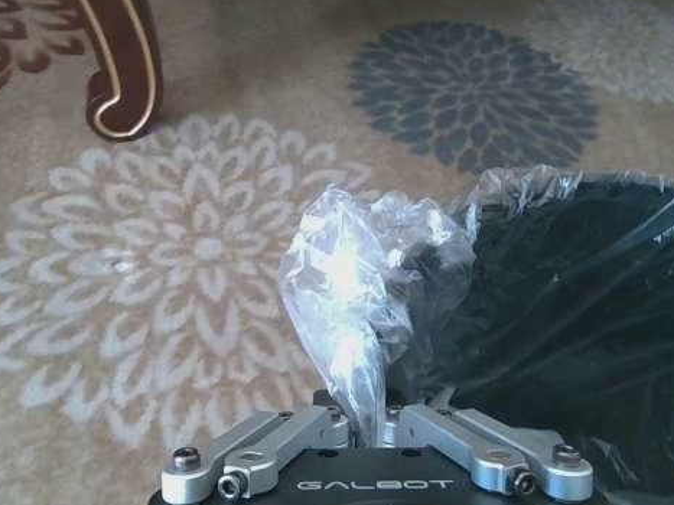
the point at x=474, y=157 camera depth: 75.5 centimeters
range the point at x=474, y=157 to the point at x=199, y=25: 46.9 centimeters
the point at x=199, y=25 vs the point at x=136, y=439 depth delta: 40.5 centimeters
shallower of the point at x=375, y=97 and the point at x=406, y=231: the point at x=406, y=231
the point at x=567, y=329 camera range: 24.1 centimeters
